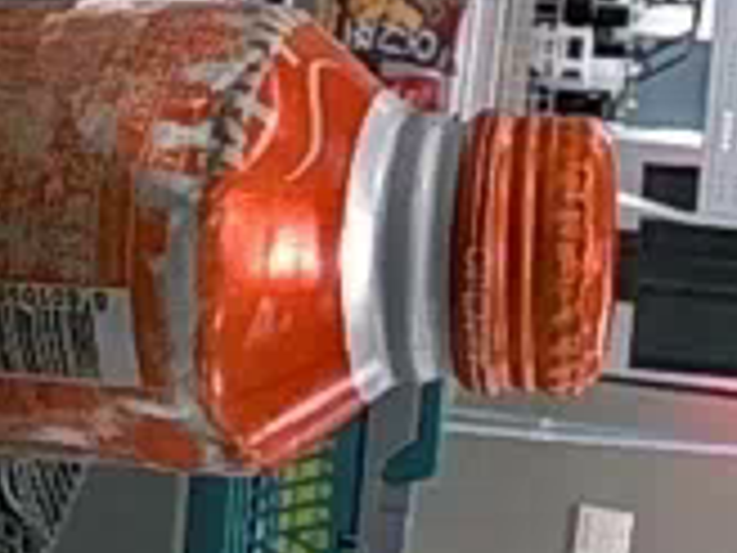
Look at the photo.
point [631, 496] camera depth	222.4 centimetres
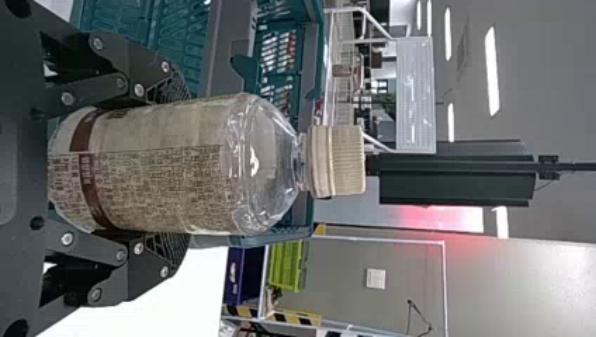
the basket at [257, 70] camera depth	29.1 centimetres
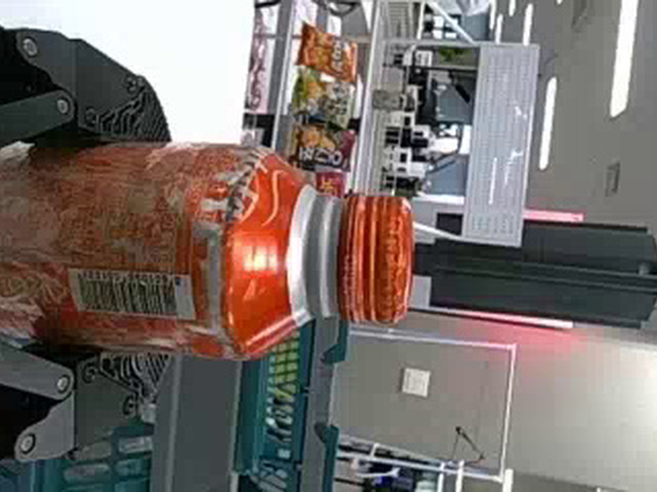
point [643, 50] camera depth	357.6 centimetres
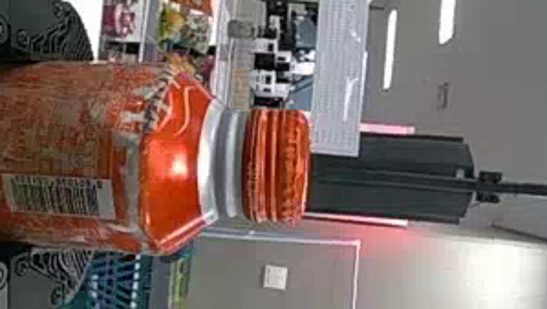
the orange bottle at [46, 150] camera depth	11.7 centimetres
